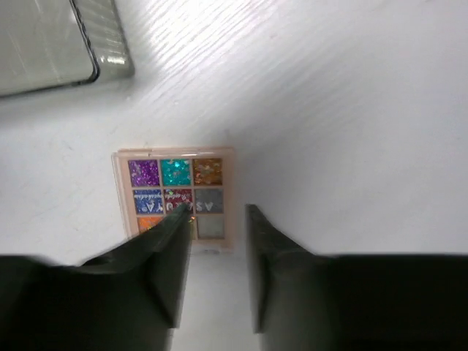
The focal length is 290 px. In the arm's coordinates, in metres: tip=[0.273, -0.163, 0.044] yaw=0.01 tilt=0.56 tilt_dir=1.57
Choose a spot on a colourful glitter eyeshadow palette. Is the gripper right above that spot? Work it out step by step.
Colourful glitter eyeshadow palette: pixel (176, 191)
Spot straight below the gripper: (220, 188)
Gap right in the image ≈ -0.027 m
Gap up in the image ≈ -0.002 m
Image right, in the arm's axes = (cos(yaw), sin(yaw)) = (cos(0.01), sin(0.01)) = (1.000, 0.010)
Image up, in the arm's axes = (-sin(yaw), cos(yaw)) = (-0.010, 1.000)
Move = gap right * image right + gap up * image up = -0.027 * (1.000, 0.010) + (-0.002) * (-0.010, 1.000) = (-0.027, -0.002) m
Goal = tip + move = (0.273, -0.163) + (-0.027, -0.002) = (0.246, -0.165) m
Distance to move = sqrt((-0.027)^2 + (-0.002)^2) = 0.027 m
Lined up (within 0.02 m)? 0.027 >= 0.02, so no
